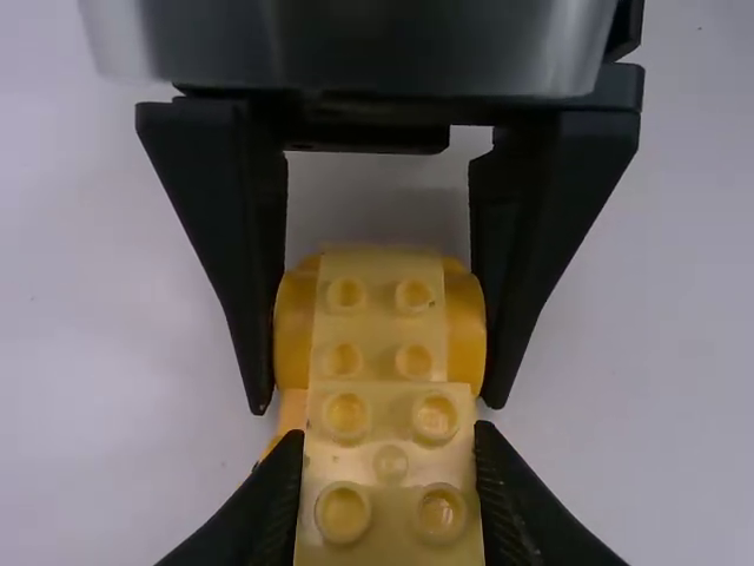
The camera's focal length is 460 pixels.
Right now, the pale-yellow block at pixel (389,508) is 0.6 inches from the gripper tips.
